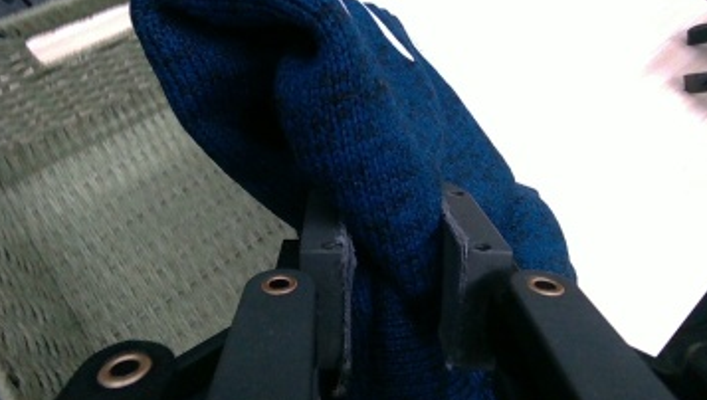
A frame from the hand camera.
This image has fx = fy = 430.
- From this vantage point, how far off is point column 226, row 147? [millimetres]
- roughly 96 millimetres
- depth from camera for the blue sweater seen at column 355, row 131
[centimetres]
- roughly 8.2 centimetres
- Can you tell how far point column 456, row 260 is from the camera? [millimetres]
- roughly 82 millimetres
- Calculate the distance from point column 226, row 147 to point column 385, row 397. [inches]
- roughly 2.6 inches
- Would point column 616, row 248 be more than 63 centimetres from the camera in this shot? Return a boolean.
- false
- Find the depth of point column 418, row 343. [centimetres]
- roughly 9.2 centimetres
